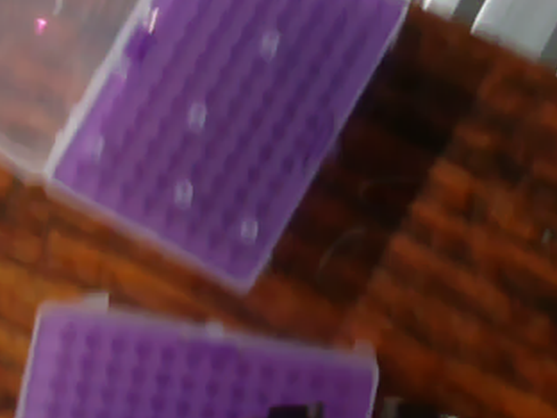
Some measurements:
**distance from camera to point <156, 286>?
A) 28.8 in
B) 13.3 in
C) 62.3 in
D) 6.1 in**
B

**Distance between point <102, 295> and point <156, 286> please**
0.9 in.

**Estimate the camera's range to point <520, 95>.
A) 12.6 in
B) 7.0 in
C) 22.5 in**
A

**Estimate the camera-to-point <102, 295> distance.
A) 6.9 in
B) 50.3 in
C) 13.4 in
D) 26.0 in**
C

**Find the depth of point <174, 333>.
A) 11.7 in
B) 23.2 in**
A

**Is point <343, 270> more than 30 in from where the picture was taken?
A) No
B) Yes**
A

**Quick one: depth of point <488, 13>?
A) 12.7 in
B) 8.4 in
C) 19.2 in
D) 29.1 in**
A

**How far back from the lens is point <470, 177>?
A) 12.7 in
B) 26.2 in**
A

